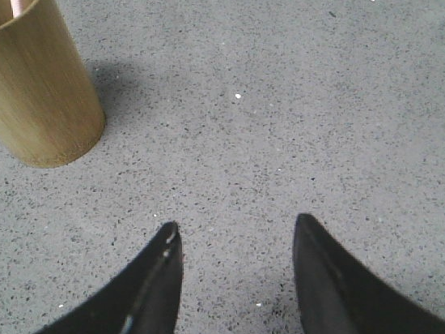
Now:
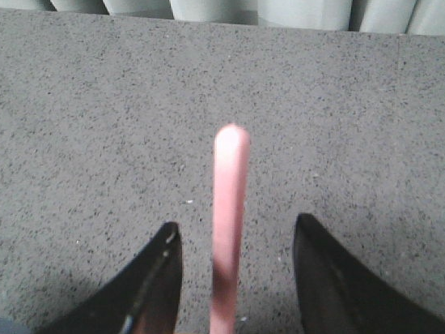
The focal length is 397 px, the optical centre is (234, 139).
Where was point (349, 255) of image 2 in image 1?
on the gripper
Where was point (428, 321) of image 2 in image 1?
on the gripper
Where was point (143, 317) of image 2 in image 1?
on the gripper
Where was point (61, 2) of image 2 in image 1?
out of view
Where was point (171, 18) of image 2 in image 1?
out of view
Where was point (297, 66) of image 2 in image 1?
out of view
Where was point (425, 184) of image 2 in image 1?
out of view
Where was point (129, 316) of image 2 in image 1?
on the gripper
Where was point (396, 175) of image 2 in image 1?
out of view
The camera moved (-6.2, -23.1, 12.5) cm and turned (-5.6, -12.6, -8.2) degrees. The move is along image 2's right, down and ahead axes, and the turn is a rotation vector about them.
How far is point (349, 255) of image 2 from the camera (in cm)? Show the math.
Match in image 1: it moves with the camera, so can't triangulate
Depth ≈ 8.8 cm
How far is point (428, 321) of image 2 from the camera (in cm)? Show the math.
Match in image 1: it moves with the camera, so can't triangulate
Depth ≈ 6.3 cm
